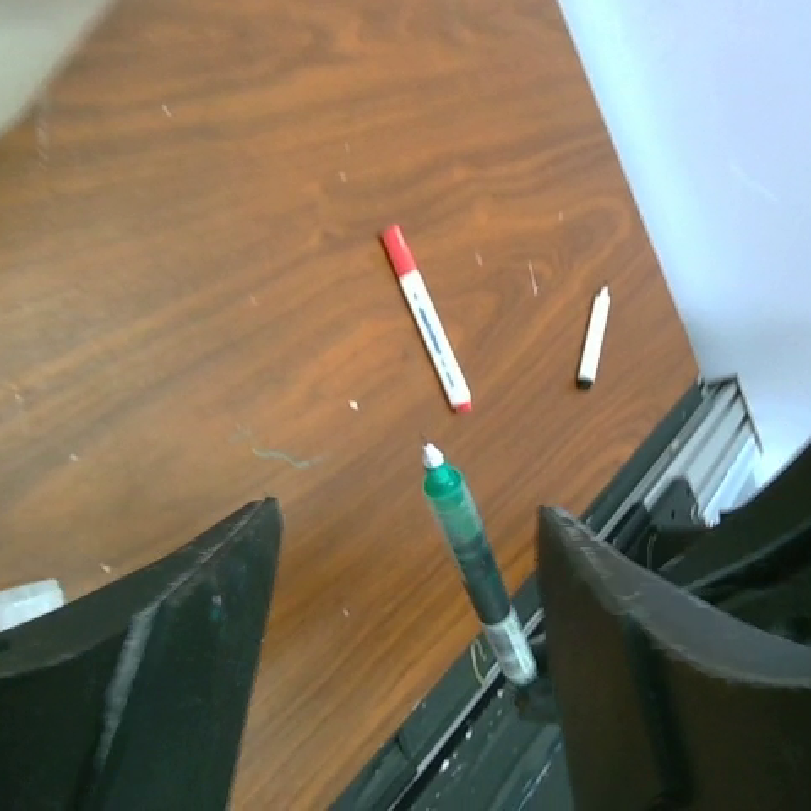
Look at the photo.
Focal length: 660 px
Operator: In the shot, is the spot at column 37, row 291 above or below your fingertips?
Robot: above
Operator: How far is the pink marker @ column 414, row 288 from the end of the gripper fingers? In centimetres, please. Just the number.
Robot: 27.9
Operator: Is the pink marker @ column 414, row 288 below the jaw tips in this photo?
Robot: no
